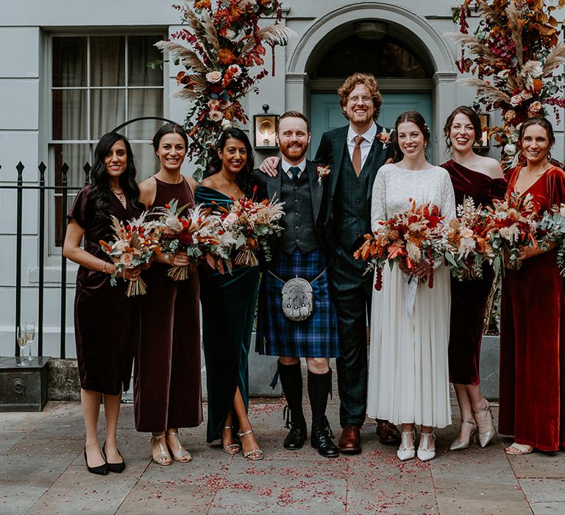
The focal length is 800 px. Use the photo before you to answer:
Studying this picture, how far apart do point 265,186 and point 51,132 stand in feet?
13.5

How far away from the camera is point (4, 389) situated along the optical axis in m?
6.46

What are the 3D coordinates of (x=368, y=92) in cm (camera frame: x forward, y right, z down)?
(525, 57, -109)

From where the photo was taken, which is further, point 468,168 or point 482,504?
point 468,168

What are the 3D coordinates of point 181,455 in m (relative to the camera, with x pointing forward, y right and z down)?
(5.11, -0.65, 1.27)

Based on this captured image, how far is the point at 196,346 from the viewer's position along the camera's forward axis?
5152 mm

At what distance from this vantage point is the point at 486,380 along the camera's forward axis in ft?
21.7

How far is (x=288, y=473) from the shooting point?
15.9 ft

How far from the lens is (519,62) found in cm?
623

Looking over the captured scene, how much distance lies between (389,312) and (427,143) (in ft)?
3.68

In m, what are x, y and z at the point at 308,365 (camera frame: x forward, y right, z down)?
(5.37, 0.18, 0.73)

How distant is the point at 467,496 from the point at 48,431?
310 cm

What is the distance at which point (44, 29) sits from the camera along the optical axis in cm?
835

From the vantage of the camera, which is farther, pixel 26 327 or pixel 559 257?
pixel 26 327

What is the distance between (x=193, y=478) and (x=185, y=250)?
1369mm

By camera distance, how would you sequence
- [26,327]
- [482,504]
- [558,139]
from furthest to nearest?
[558,139] → [26,327] → [482,504]

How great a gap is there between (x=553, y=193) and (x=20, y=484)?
147 inches

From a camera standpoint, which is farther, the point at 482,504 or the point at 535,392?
the point at 535,392

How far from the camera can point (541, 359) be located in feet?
16.9

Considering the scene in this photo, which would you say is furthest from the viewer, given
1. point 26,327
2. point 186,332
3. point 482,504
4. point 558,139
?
point 558,139

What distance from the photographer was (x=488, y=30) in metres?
6.51

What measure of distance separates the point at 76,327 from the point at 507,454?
2880mm

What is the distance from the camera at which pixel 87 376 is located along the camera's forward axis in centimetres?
487
